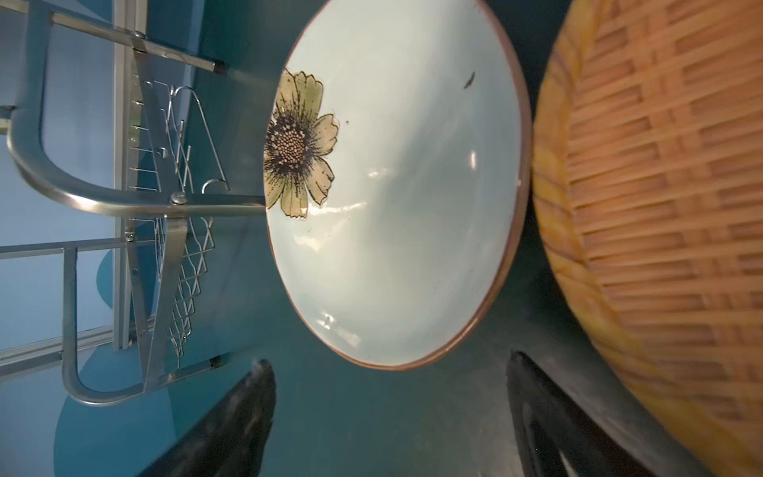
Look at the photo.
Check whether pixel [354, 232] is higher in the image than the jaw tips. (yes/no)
yes

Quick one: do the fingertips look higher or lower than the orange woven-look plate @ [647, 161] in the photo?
lower

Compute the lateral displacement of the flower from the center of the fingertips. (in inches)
left by 2.5

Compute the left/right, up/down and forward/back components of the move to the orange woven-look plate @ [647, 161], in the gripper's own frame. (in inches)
right by 3.0 / up by 2.7 / forward by 0.6

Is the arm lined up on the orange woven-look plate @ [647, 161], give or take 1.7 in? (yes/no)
no

